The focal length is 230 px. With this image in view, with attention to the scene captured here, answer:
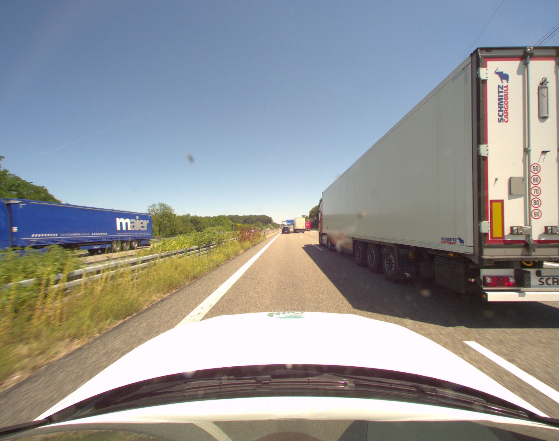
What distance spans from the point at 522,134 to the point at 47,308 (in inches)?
271

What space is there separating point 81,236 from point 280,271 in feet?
61.2

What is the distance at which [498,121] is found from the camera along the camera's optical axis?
113 inches

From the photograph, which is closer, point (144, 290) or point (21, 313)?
point (21, 313)

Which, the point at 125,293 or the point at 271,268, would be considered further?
the point at 271,268

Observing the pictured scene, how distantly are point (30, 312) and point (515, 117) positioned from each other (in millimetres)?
6849

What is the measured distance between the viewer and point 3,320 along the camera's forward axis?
108 inches

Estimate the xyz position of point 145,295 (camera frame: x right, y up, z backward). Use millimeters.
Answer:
(-2856, -1585, -4899)

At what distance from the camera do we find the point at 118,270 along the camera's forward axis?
17.5 ft

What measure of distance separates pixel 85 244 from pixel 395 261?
23.0m

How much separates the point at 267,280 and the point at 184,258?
11.0ft

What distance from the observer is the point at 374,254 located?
7220 mm

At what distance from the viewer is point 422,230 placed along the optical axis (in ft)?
14.8

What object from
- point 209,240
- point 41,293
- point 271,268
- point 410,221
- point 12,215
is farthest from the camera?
point 12,215

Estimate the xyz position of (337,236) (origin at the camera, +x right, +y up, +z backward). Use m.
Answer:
(3.38, -0.93, -13.01)

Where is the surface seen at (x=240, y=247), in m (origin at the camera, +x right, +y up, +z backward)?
(-2.64, -1.86, -15.85)

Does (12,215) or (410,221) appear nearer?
(410,221)

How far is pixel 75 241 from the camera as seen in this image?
17.6 metres

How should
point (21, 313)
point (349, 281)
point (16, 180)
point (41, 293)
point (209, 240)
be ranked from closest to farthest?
point (21, 313), point (41, 293), point (349, 281), point (209, 240), point (16, 180)

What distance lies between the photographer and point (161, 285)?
5.63m

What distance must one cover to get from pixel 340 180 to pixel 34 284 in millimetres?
10554

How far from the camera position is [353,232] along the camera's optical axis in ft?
29.5

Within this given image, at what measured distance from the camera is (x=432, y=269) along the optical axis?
449 cm
